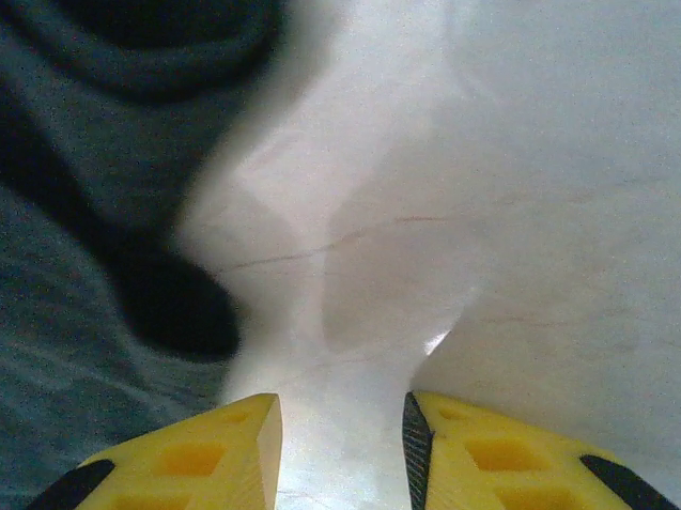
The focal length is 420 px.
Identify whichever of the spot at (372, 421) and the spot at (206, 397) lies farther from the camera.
spot at (206, 397)
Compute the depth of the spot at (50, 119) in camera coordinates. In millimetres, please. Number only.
90
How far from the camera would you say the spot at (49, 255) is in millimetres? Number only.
112
